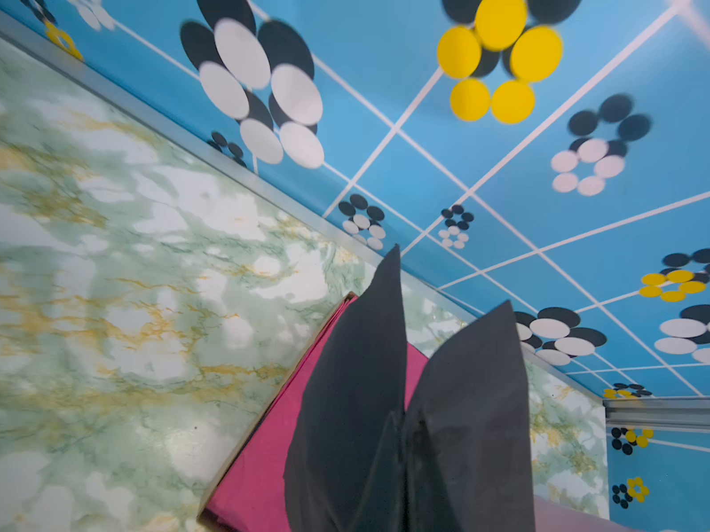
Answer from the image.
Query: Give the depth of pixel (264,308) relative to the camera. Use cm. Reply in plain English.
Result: Looks like 34.9 centimetres.
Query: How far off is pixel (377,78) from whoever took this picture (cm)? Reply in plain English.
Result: 25.3 centimetres, roughly.
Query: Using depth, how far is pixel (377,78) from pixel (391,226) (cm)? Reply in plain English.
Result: Somewhere around 17.9 centimetres.
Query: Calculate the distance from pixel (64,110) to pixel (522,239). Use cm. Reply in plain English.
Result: I get 50.8 centimetres.
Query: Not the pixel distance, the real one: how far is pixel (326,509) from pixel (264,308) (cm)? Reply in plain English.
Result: Straight line: 30.0 centimetres.
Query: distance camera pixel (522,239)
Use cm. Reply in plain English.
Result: It's roughly 32.3 centimetres from the lens.
